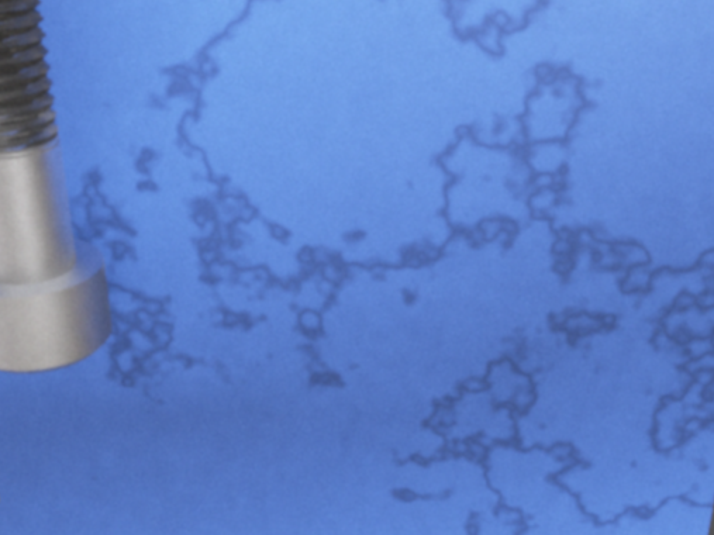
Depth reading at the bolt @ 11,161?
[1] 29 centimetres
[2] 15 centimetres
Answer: 2
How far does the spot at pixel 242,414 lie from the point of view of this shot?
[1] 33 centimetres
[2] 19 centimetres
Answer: 2
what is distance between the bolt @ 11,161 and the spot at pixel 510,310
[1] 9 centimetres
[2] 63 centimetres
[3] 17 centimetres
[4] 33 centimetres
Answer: 1
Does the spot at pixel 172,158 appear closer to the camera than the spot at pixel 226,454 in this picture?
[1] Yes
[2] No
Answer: 1
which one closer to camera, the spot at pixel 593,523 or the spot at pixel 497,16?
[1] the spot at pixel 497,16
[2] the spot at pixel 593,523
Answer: 1
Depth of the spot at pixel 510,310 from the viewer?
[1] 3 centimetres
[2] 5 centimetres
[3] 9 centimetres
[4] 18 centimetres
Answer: 4
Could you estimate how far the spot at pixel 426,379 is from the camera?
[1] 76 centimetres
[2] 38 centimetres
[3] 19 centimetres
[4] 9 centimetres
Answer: 3
